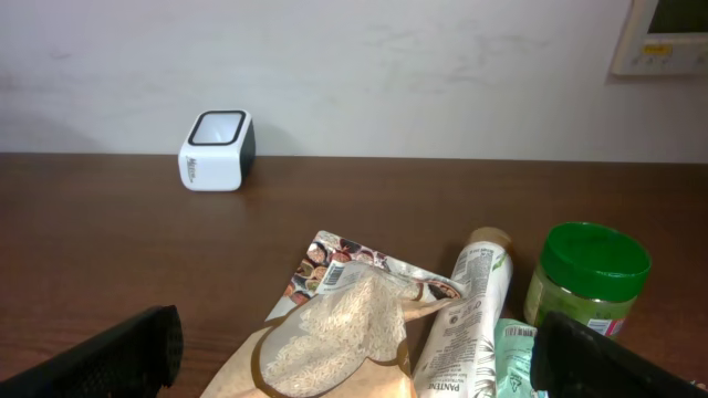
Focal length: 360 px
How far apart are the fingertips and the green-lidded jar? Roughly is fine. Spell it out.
Twenty-one centimetres
